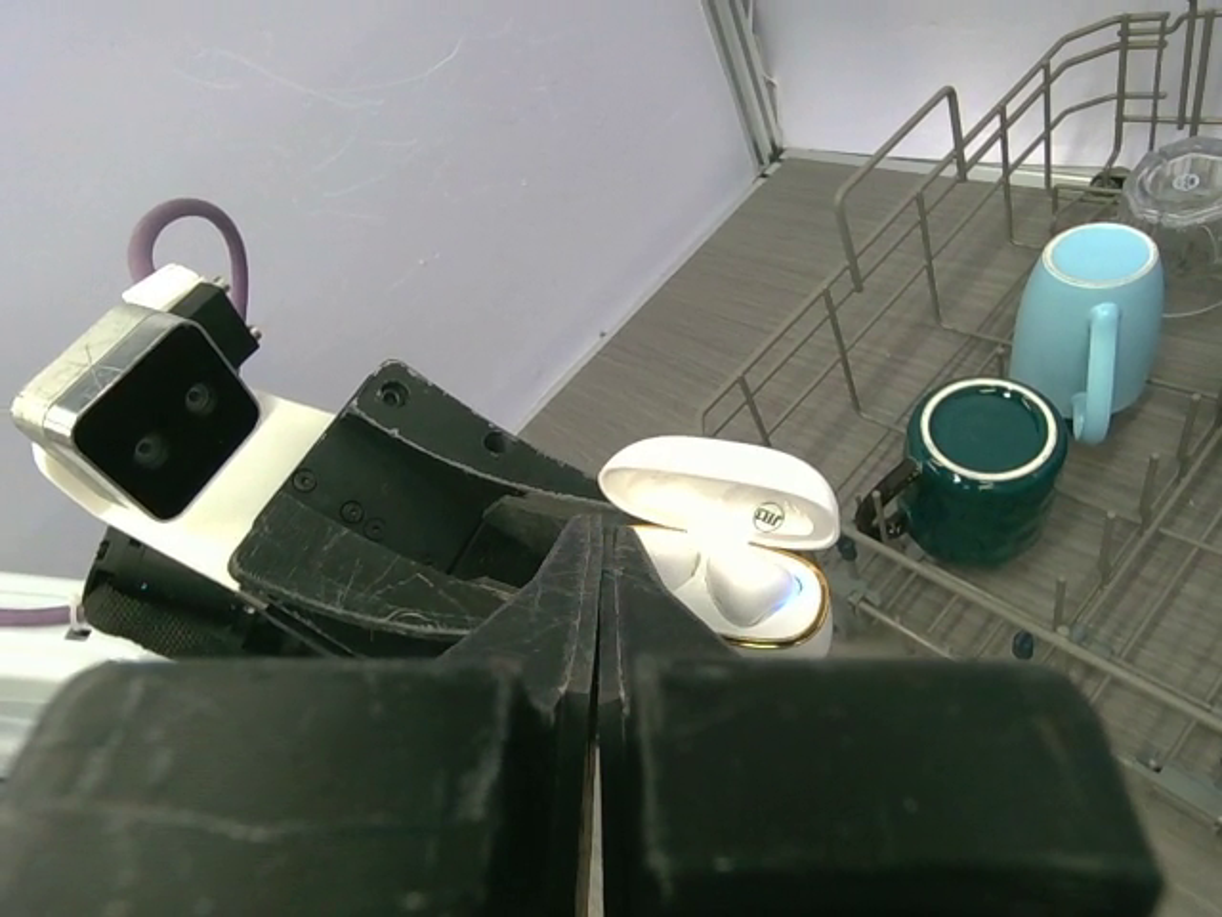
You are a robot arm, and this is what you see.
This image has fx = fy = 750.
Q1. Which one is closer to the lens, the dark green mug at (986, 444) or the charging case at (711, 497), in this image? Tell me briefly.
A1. The charging case, I think.

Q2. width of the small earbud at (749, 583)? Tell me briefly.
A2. It measures about 0.6 inches.

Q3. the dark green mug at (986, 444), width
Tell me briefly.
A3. That'd be about 3.2 inches.

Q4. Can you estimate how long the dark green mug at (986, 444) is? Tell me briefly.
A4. It measures roughly 4.5 inches.

